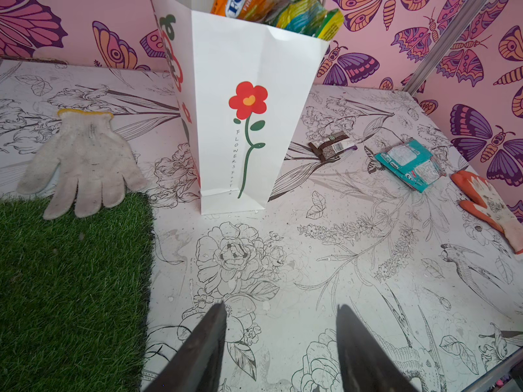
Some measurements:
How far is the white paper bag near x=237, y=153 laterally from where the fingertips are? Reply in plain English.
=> Something like 50 mm to the left.
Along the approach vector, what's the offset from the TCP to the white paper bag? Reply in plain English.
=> Estimated 205 mm.
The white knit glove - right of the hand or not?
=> no
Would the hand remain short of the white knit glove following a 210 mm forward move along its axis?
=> yes
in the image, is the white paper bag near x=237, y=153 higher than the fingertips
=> Yes.
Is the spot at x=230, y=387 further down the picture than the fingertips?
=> Yes.
